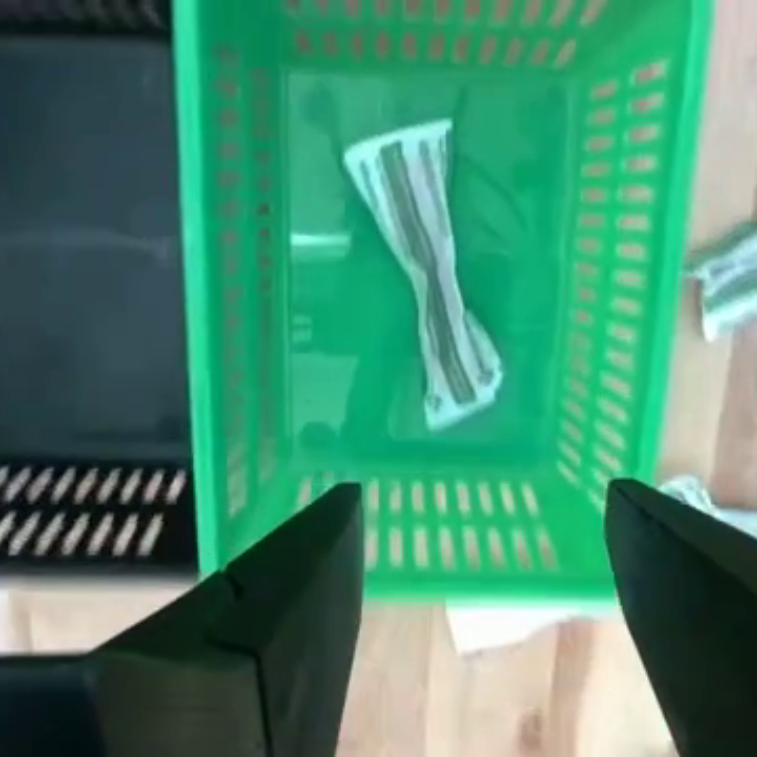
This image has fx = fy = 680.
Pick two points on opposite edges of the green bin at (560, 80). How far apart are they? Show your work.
Physical size ≈ 11.0 cm
Edges: (188, 300), (676, 300)
Apparent size = 676 - 188 = 488 px
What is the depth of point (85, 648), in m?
0.235
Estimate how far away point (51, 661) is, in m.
0.035
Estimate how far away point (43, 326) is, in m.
0.205
